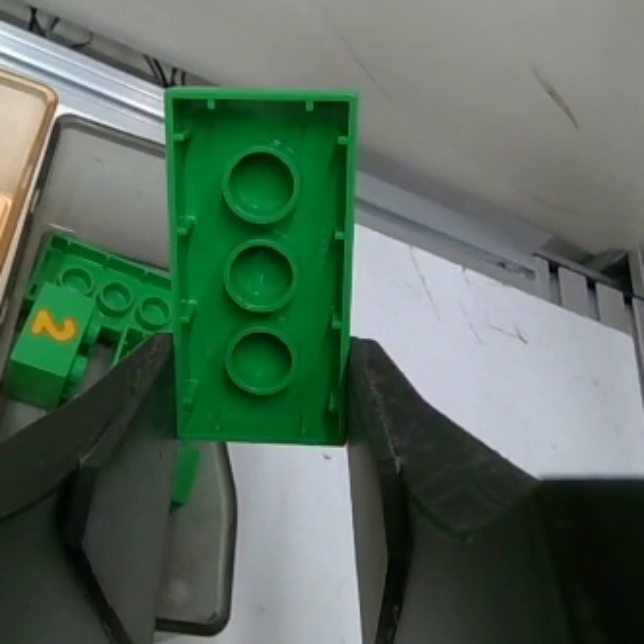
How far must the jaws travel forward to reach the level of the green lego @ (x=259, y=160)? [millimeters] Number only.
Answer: 17
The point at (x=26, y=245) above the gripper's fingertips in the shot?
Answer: yes
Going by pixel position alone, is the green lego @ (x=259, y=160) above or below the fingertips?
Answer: above
